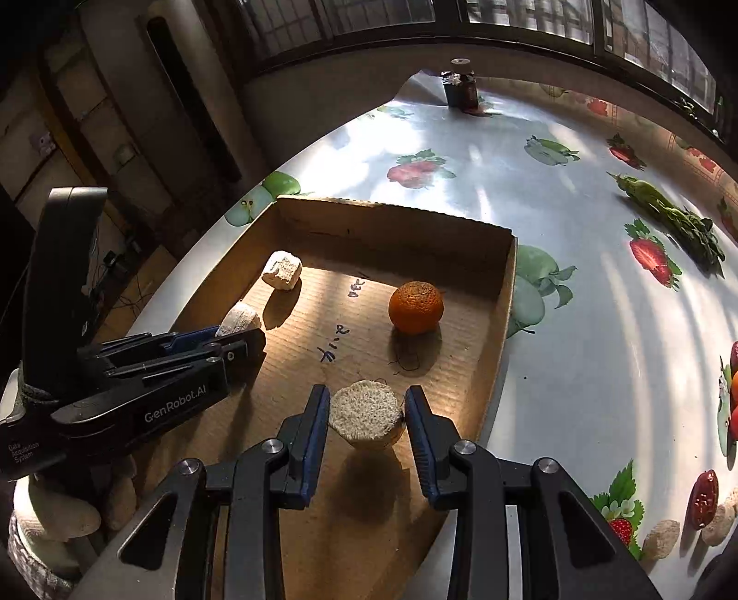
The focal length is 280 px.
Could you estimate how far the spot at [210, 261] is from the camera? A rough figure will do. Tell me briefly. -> The spot at [210, 261] lies at roughly 0.24 m from the camera.
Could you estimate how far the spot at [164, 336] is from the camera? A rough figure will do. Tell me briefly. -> The spot at [164, 336] lies at roughly 0.15 m from the camera.
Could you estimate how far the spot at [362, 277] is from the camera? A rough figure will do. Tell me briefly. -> The spot at [362, 277] lies at roughly 0.20 m from the camera.
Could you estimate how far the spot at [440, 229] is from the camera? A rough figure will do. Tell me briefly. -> The spot at [440, 229] lies at roughly 0.18 m from the camera.
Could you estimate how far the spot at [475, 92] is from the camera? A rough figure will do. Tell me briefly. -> The spot at [475, 92] lies at roughly 0.34 m from the camera.
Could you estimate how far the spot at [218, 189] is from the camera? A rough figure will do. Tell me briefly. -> The spot at [218, 189] lies at roughly 1.52 m from the camera.
